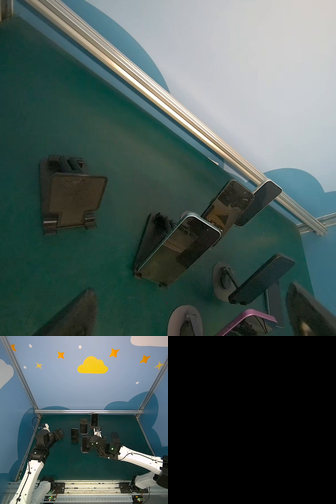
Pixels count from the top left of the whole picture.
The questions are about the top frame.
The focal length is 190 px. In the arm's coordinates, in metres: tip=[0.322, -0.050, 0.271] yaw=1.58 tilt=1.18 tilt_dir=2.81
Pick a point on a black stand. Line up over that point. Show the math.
Black stand: at (153, 238)
Going straight down, the gripper lands at: (71, 312)
Gap right in the picture ≈ 0.111 m
Gap up in the picture ≈ 0.119 m
Picture right, in the arm's axes = (cos(yaw), sin(yaw)) = (cos(1.58), sin(1.58)) = (-0.009, 1.000)
Picture up, in the arm's axes = (-sin(yaw), cos(yaw)) = (-1.000, -0.009)
Move = gap right · picture right + gap up · picture up = 0.111 · (-0.009, 1.000) + 0.119 · (-1.000, -0.009) = (-0.120, 0.110) m
New position = tip + move = (0.322, -0.050) + (-0.120, 0.110) = (0.202, 0.060) m
Distance to move = √((-0.120)² + 0.110²) = 0.163 m
Lined up to begin with (within 0.02 m)? 0.163 ≥ 0.02, so no
